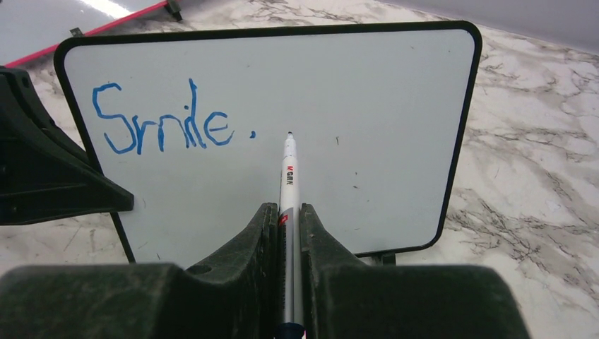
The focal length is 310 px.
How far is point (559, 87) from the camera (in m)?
0.46
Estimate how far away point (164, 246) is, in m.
0.28
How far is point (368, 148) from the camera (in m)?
0.25
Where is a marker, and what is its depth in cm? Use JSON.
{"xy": [289, 253], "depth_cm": 8.6}
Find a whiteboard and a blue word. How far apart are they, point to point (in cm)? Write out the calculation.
Whiteboard: at (190, 100), depth ~ 22.6 cm
Blue word: at (188, 125), depth ~ 23.4 cm
Offset across the image ~ 1.8 cm
Depth offset = 23.4 - 22.6 = 0.8 cm
Straight-line distance = sqrt(offset across the image**2 + depth offset**2) = sqrt(1.8**2 + 0.8**2) = 2.0 cm
